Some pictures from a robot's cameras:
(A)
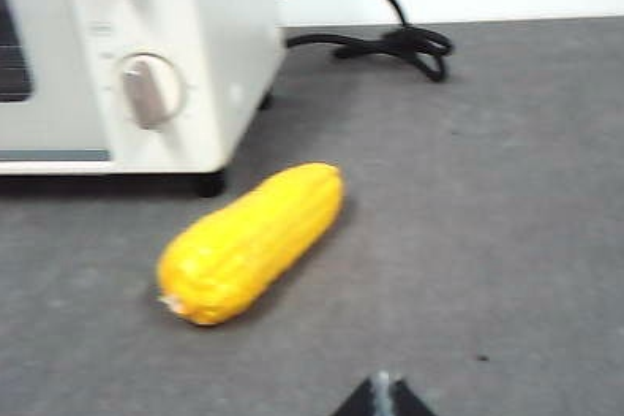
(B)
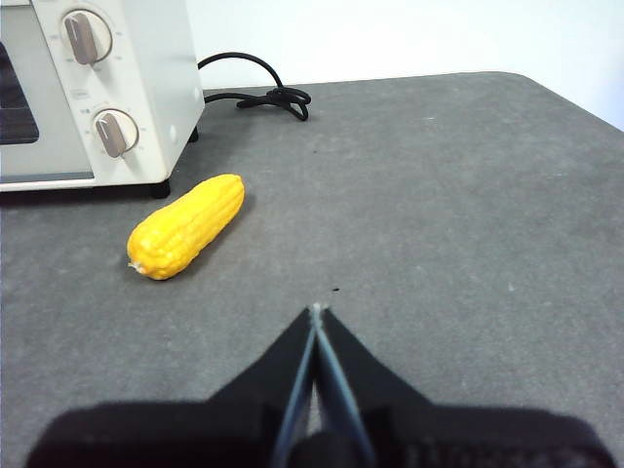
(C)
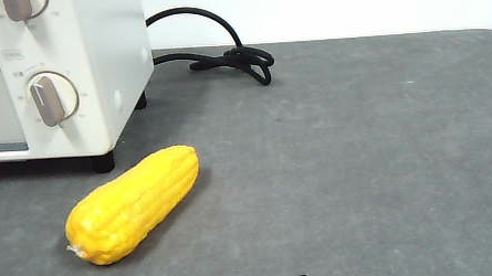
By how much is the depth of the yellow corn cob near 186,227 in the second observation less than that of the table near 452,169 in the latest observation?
9.1 centimeters
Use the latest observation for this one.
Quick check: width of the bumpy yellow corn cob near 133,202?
4.3 centimeters
